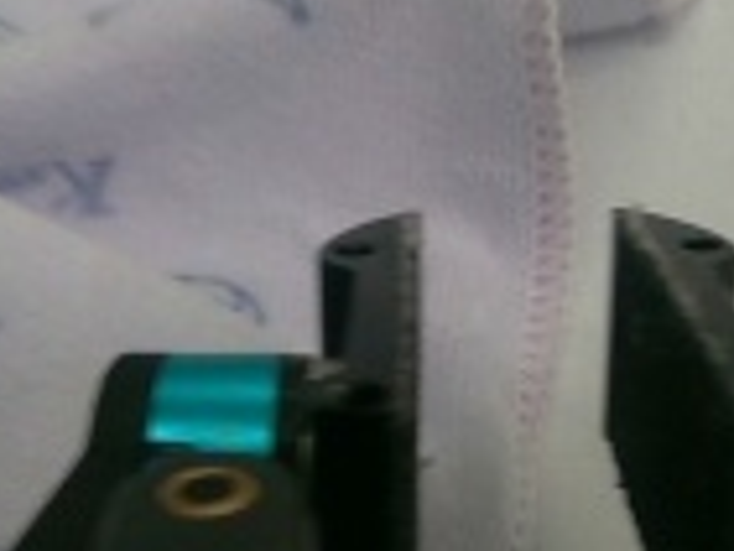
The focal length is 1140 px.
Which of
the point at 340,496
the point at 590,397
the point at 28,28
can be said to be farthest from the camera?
the point at 28,28

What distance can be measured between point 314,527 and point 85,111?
86 mm

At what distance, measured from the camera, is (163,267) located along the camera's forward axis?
13.3 cm

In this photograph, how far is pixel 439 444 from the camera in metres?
0.107

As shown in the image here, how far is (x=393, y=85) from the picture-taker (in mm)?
139

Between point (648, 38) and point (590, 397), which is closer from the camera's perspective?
point (590, 397)

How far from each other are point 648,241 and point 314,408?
0.116 ft

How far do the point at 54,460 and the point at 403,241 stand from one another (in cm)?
4.4

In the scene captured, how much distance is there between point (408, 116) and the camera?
0.448 feet

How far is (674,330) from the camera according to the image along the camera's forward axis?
8.5cm

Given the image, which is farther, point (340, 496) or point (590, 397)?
point (590, 397)

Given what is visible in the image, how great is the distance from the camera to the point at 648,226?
0.099m

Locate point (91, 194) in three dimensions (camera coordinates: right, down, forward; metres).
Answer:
(-0.035, -0.010, 0.144)

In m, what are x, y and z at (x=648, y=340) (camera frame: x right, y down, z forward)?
(0.023, 0.005, 0.091)

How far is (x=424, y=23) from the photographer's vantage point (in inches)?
5.52

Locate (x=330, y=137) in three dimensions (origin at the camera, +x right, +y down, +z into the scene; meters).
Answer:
(-0.004, -0.017, 0.139)

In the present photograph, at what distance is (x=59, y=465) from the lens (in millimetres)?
112

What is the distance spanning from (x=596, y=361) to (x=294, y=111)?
0.049 m

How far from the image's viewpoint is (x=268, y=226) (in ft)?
0.441

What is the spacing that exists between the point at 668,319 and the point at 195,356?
3.6 centimetres

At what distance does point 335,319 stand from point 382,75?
0.056 metres

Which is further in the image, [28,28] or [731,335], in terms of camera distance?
[28,28]

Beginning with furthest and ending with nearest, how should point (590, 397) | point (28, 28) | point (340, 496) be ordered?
point (28, 28) → point (590, 397) → point (340, 496)
